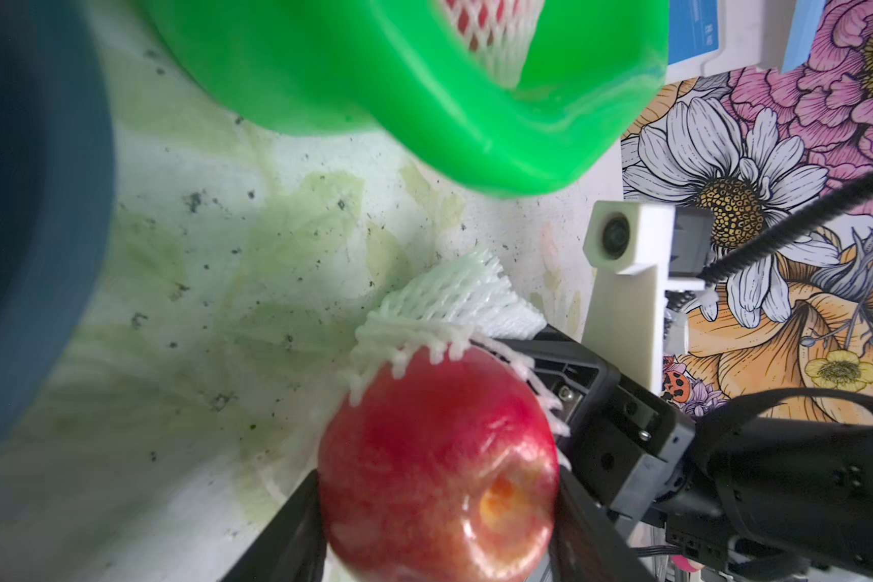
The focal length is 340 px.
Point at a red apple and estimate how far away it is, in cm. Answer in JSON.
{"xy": [439, 468], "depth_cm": 7.3}
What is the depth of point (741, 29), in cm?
30.9
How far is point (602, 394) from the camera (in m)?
0.158
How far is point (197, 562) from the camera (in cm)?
10.1
